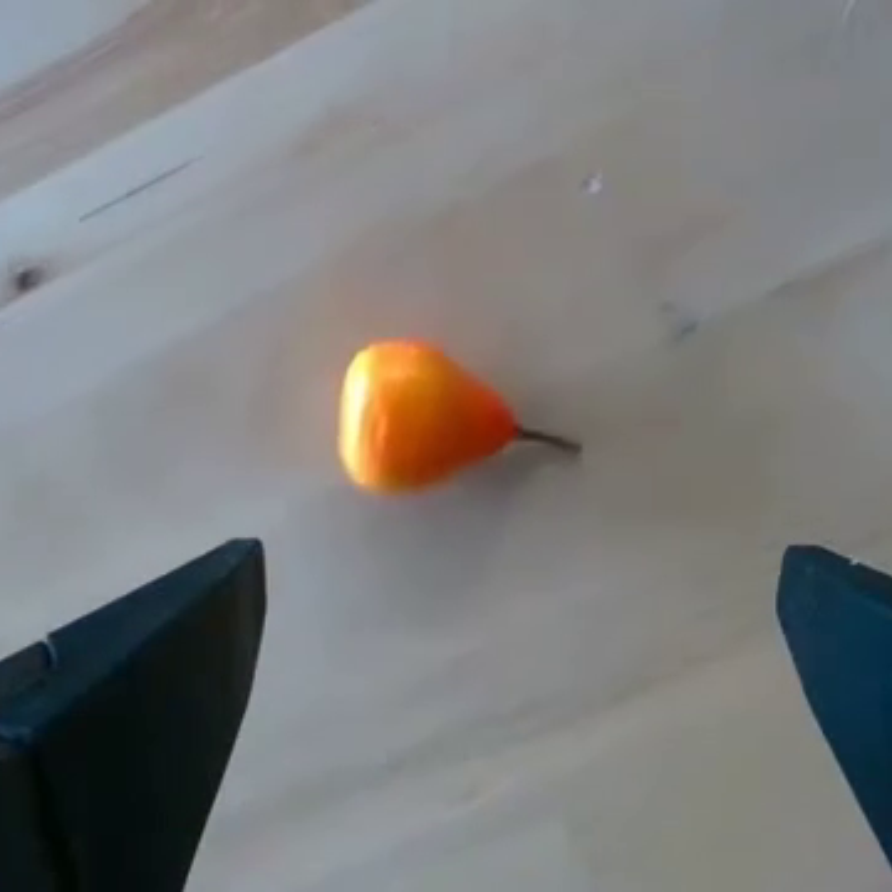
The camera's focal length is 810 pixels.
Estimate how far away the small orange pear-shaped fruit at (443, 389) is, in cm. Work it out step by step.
Real size ≈ 2.5 cm
Edge pixels: (432, 344), (463, 469)
Size in pixels = √((463 - 432)² + (469 - 344)²) = 129 px
Depth = focal length · real size / size in pixels = 810 · 2.5 / 129 = 15.7 cm
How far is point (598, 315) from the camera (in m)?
0.168
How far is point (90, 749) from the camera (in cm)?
6.5
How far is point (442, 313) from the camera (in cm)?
17.0
